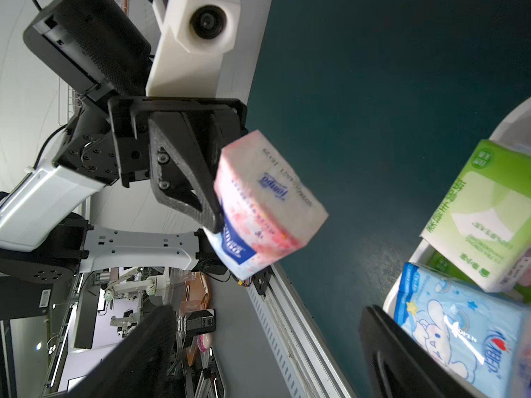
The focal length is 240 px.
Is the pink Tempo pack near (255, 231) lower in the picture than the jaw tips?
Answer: No.
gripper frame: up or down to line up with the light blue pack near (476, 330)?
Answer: In the gripper's own frame, the vertical direction toward the light blue pack near (476, 330) is down.
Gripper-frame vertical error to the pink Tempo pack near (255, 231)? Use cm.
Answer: The up/down move of the end effector in its own frame that lines it up with the pink Tempo pack near (255, 231) is 2.7 cm up.
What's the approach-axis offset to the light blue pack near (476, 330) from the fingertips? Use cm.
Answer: Around 3.3 cm forward.
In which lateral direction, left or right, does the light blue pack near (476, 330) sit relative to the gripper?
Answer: Easy: right.
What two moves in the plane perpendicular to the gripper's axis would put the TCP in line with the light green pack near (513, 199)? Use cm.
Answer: Aligning the claw with the light green pack near (513, 199) in gripper coordinates takes 14.2 cm right and 2.1 cm up.
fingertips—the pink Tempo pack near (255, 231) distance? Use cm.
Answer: Something like 3.5 cm.
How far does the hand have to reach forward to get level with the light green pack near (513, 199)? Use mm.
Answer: Something like 60 mm.
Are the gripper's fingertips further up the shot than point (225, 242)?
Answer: No.
